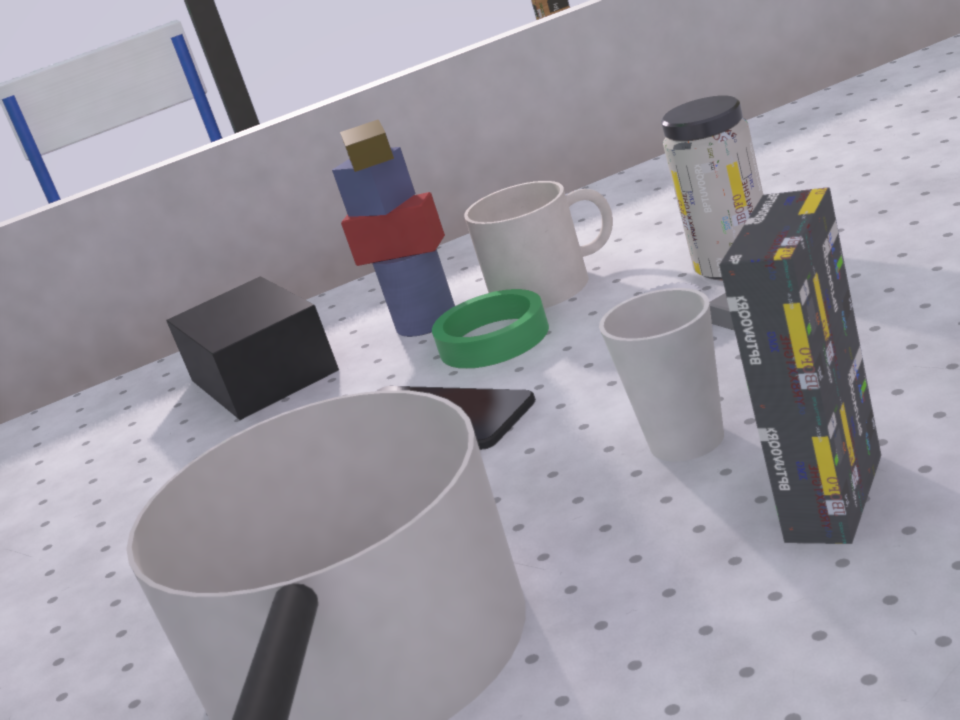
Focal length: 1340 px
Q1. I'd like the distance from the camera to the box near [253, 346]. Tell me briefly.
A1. I'd estimate 44.0 inches.

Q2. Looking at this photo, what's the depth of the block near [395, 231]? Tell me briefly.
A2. The depth is 45.1 inches.

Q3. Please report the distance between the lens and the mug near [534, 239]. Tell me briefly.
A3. Approximately 44.4 inches.

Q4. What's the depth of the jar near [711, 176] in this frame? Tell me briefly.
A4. 41.4 inches from the camera.

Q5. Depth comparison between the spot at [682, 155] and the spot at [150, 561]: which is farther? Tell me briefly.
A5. The spot at [682, 155] is further.

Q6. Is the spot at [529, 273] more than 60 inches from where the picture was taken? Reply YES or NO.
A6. NO

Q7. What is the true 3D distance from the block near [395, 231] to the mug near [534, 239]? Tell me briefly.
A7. I get 4.7 inches.

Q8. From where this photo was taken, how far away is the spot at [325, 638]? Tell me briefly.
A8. 26.1 inches.

